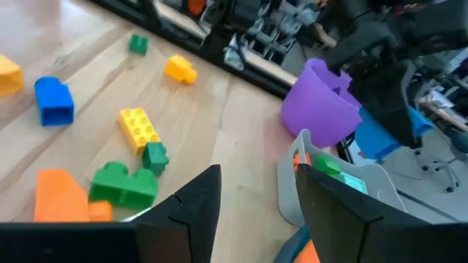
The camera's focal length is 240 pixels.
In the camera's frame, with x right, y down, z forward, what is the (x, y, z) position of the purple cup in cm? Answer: 16.0, -4.7, 44.1
